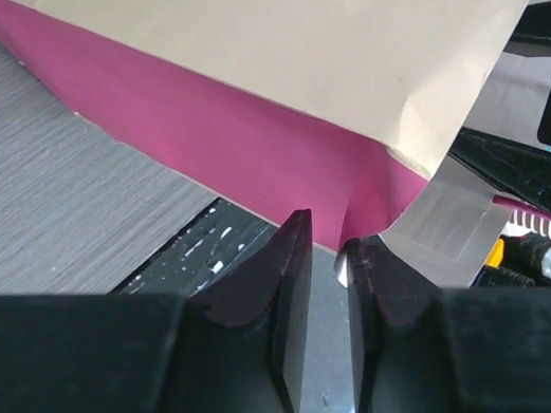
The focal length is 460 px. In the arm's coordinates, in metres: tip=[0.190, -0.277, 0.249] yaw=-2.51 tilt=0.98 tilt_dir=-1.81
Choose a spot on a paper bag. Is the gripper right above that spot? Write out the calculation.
Paper bag: at (273, 49)
Spot straight below the gripper: (61, 117)
Error right in the picture ≈ -0.018 m, ignoring height (the point only appears right of the landing spot because of the viewpoint)
Error up in the picture ≈ 0.054 m
Picture right, in the arm's axes = (cos(yaw), sin(yaw)) = (cos(-2.51), sin(-2.51)) = (-0.807, -0.590)
Picture up, in the arm's axes = (-sin(yaw), cos(yaw)) = (0.590, -0.807)
Move = error right × picture right + error up × picture up = -0.018 × (-0.807, -0.590) + 0.054 × (0.590, -0.807) = (0.046, -0.033) m
Goal = tip + move = (0.190, -0.277) + (0.046, -0.033) = (0.236, -0.310) m
Distance to move = √(0.046² + (-0.033)²) = 0.057 m
Lined up (within 0.02 m)? 0.057 ≥ 0.02, so no
